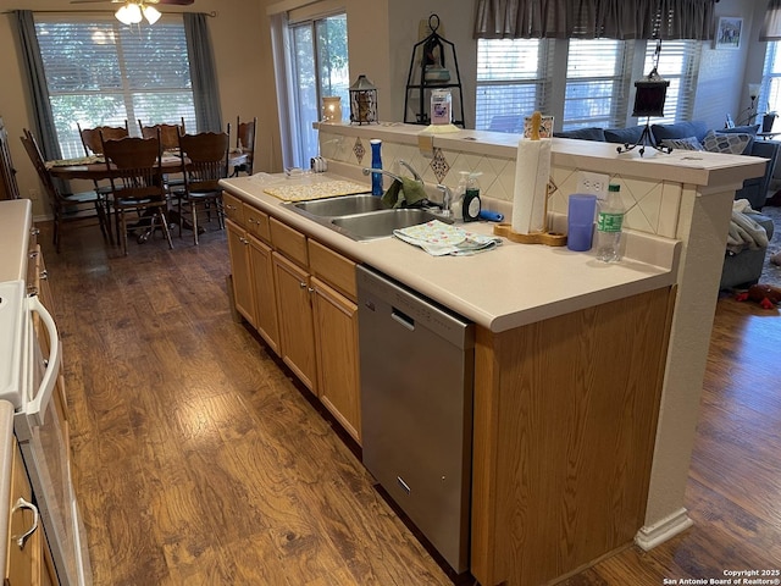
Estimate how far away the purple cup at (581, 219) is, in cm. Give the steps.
Edge pixels: (582, 193), (578, 251)
True size ≈ 17.4 cm
Size in the image = √((582 − 578)² + (251 − 193)²) = 58 px
Focal length ≈ 590 px
Depth = focal length × true size ÷ size in the image = 590 × 17.4 ÷ 58 = 177.0 cm
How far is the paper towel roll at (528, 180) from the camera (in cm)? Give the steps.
Edge pixels: (535, 140), (527, 234)
True size ≈ 29.4 cm
Size in the image = √((535 − 527)² + (234 − 140)²) = 94 px
Depth = focal length × true size ÷ size in the image = 590 × 29.4 ÷ 94 = 184.5 cm
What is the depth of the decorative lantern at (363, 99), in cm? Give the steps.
Edge pixels: (362, 74), (364, 124)
True size ≈ 27.1 cm
Size in the image = √((364 − 362)² + (124 − 74)²) = 50 px
Depth = focal length × true size ÷ size in the image = 590 × 27.1 ÷ 50 = 319.8 cm
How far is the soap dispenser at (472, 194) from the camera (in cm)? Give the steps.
Edge pixels: (471, 172), (471, 222)
True size ≈ 18.3 cm
Size in the image = 222 − 172 = 50 px
Depth = focal length × true size ÷ size in the image = 590 × 18.3 ÷ 50 = 215.9 cm
